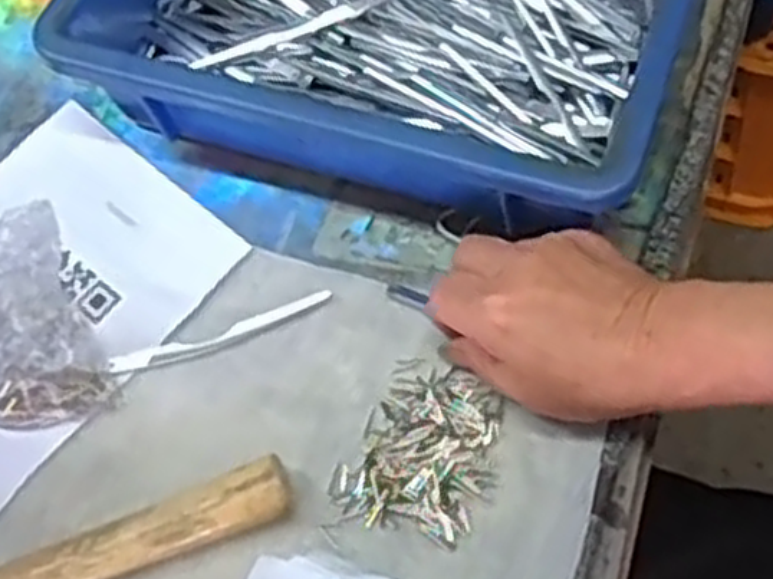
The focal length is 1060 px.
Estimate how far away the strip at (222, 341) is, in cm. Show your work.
Edge pixels: (110, 372), (329, 301)
True size ≈ 10.6 cm
Apparent size = √((329 - 110)² + (372 - 301)²) = 230 px
Depth = focal length · true size / apparent size = 1060 · 10.6 / 230 = 48.9 cm
